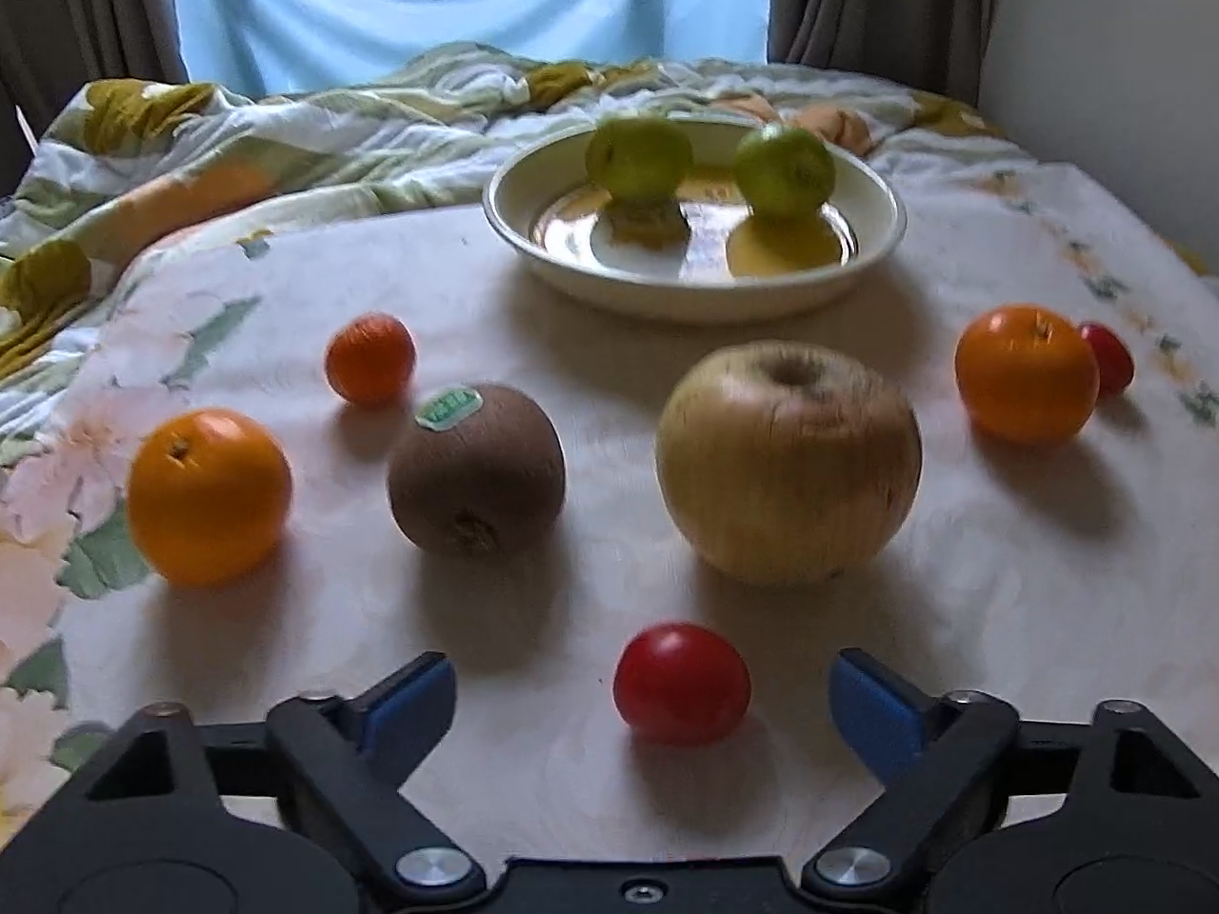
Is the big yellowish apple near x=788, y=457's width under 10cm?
yes
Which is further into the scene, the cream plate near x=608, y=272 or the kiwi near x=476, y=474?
cream plate
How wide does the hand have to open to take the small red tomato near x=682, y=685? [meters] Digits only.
0.033
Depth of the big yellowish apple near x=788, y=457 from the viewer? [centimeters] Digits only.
16.2
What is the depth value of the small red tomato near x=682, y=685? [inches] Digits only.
6.3
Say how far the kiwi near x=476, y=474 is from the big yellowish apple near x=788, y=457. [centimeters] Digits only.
8.1
